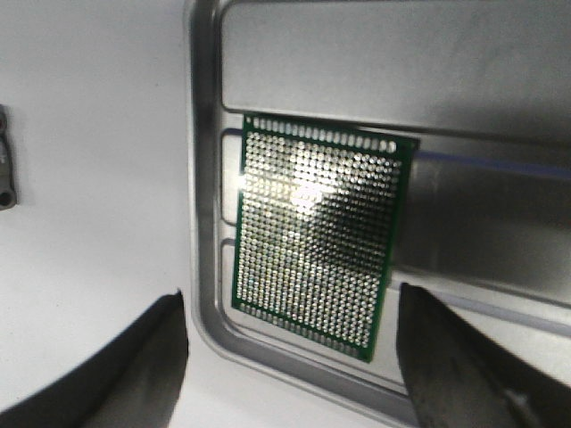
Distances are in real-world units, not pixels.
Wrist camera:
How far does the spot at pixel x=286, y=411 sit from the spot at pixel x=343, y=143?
11.8 centimetres

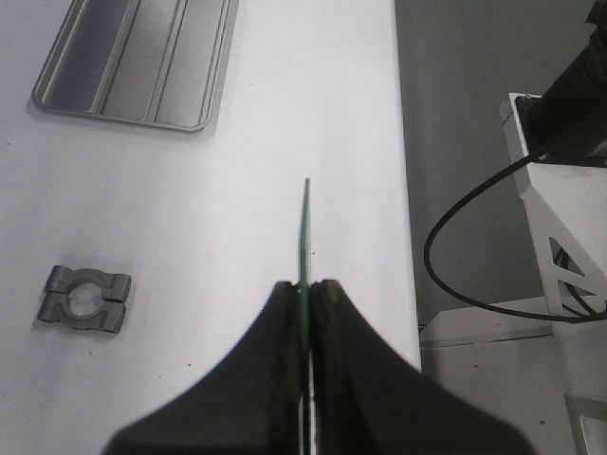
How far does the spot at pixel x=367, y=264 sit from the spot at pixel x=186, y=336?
14.7 centimetres

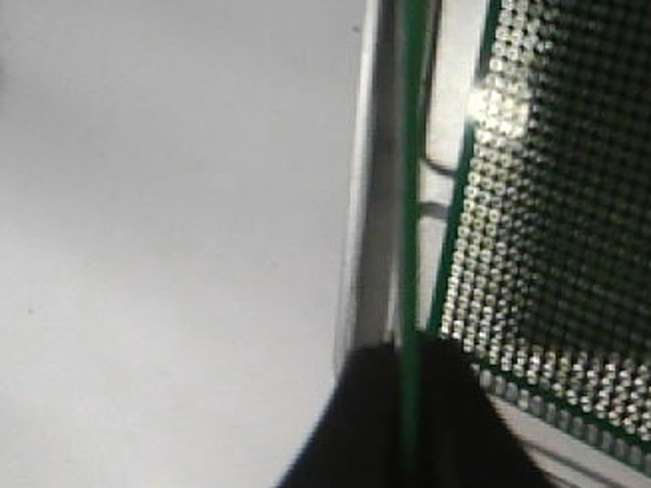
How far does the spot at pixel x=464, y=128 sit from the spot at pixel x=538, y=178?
1.5 centimetres

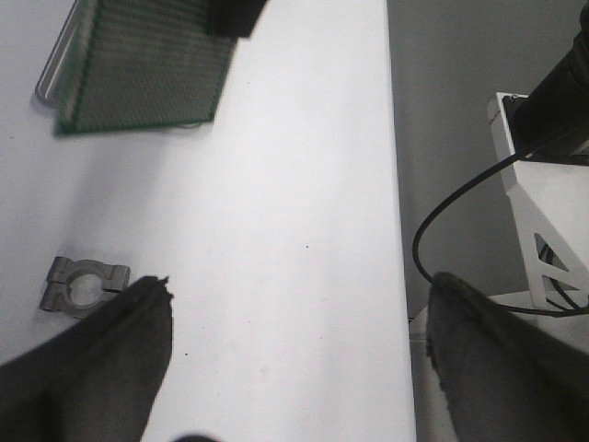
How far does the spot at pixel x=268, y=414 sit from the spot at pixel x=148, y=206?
18.0 centimetres

